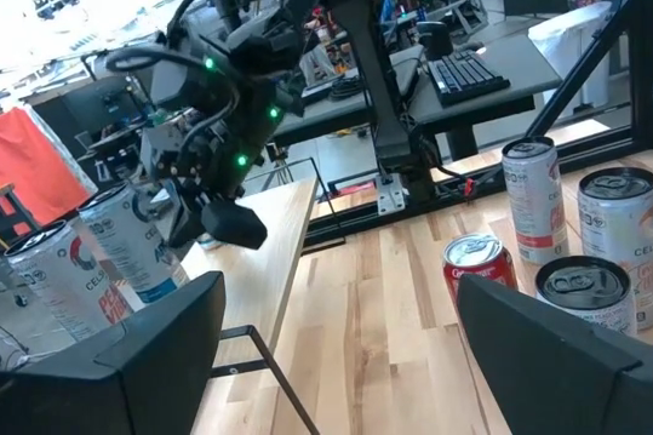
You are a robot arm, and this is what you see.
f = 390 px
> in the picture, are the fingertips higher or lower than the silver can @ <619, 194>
Lower
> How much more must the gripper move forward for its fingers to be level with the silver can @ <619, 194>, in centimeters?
22.0
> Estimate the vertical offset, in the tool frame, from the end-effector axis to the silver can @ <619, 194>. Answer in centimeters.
3.6 down
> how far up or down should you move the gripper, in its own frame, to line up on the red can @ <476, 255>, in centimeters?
10.4 down
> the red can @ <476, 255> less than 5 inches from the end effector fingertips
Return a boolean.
False
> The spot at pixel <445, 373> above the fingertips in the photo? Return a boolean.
False
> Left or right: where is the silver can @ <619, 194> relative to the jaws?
right
